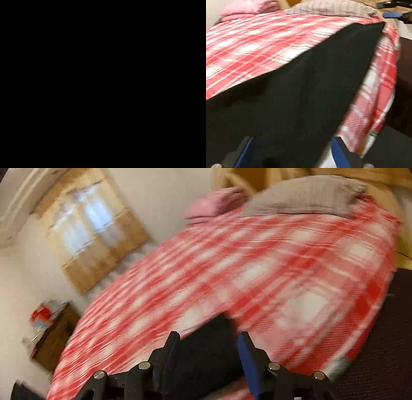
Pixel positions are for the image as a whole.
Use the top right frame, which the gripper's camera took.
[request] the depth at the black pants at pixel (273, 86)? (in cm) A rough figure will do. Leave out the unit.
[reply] 20
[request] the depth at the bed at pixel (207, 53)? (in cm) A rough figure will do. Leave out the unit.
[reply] 40
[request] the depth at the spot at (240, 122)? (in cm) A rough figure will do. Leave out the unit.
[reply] 15
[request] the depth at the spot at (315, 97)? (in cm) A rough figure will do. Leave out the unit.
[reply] 19
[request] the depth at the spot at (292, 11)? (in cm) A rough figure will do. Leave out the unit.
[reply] 102
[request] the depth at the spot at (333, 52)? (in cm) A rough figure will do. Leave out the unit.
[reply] 27
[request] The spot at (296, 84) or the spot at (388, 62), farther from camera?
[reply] spot at (388, 62)
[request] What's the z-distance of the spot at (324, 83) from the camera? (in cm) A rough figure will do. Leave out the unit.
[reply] 21
